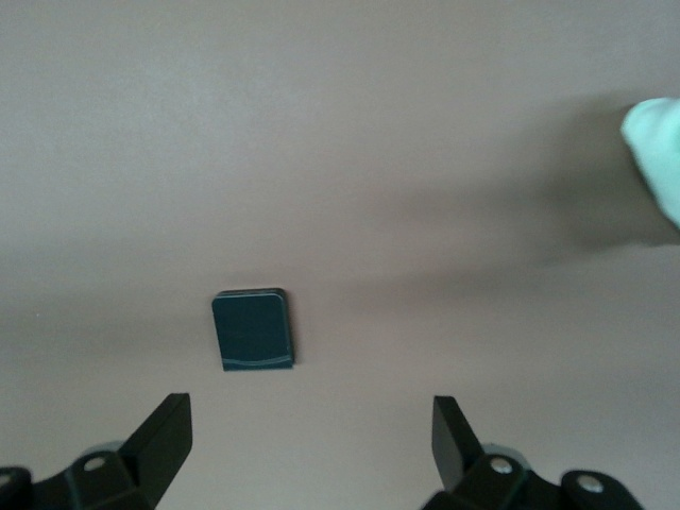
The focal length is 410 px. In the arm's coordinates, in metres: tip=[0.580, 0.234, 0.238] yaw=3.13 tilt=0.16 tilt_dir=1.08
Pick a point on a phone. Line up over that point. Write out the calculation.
Phone: pixel (253, 330)
Going straight down, the gripper lands at: (346, 256)
Gap right in the picture ≈ -0.092 m
Gap up in the picture ≈ -0.073 m
Picture right, in the arm's axes = (cos(yaw), sin(yaw)) = (cos(3.13), sin(3.13)) = (-1.000, 0.012)
Picture up, in the arm's axes = (-sin(yaw), cos(yaw)) = (-0.012, -1.000)
Move = gap right * picture right + gap up * picture up = -0.092 * (-1.000, 0.012) + (-0.073) * (-0.012, -1.000) = (0.093, 0.072) m
Goal = tip + move = (0.580, 0.234) + (0.093, 0.072) = (0.673, 0.306) m
Length of the move = sqrt(0.093^2 + 0.072^2) = 0.118 m
Lined up before the move (within 0.02 m)? 0.118 >= 0.02, so no
